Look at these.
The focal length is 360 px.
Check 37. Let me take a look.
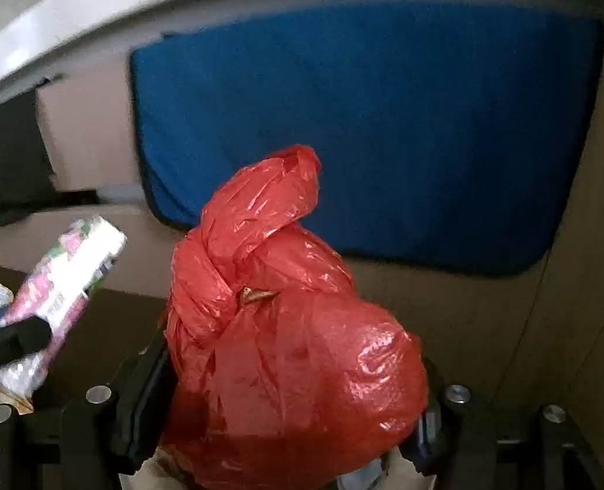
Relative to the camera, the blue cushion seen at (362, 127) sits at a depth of 24.7 cm.
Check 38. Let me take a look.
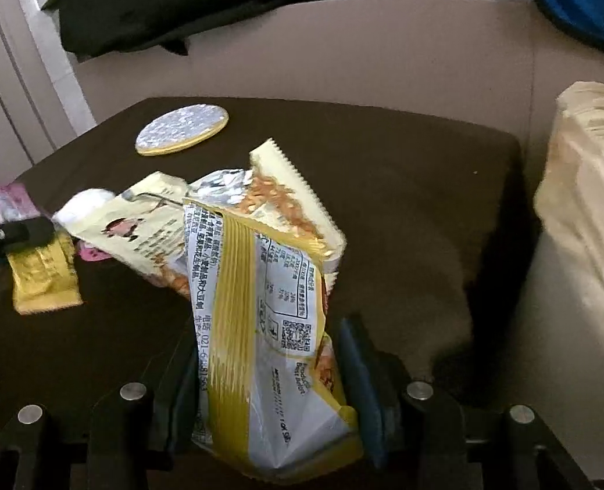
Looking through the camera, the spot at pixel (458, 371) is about 13.7 cm away.
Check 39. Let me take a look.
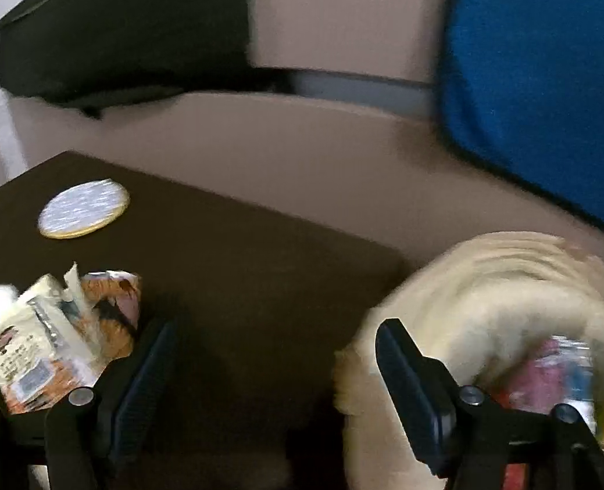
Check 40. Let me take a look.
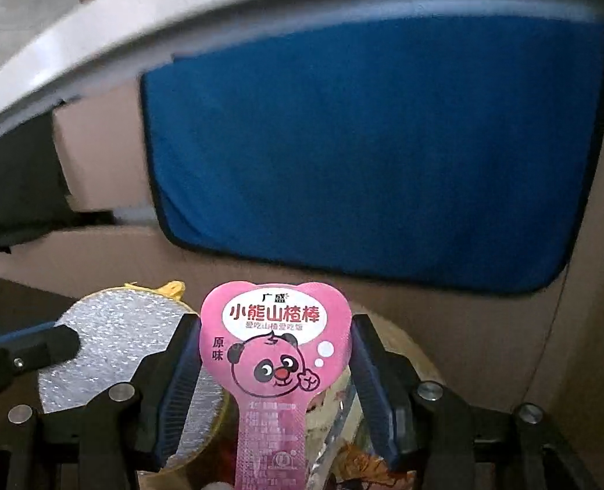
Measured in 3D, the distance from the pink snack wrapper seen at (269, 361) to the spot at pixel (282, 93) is 20.1 cm.
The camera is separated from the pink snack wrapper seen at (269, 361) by 10.6 cm.
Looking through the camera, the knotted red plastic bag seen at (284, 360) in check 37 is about 7.5 cm away.
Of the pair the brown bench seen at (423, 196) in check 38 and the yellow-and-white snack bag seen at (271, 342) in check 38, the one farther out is the brown bench.
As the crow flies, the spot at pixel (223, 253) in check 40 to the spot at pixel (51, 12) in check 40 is 122.7 cm.
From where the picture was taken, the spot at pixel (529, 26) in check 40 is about 17.2 cm away.
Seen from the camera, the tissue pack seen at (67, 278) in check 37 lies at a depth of 16.5 cm.
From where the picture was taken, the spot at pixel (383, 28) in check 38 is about 28.0 cm away.
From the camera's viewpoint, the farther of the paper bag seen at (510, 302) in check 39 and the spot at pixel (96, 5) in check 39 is the spot at pixel (96, 5) in check 39.
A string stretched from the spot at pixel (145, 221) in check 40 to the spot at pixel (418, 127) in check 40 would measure 29.3 cm.
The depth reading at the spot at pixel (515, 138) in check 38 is 26.8 cm.
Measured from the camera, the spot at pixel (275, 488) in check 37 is 7.8 cm away.
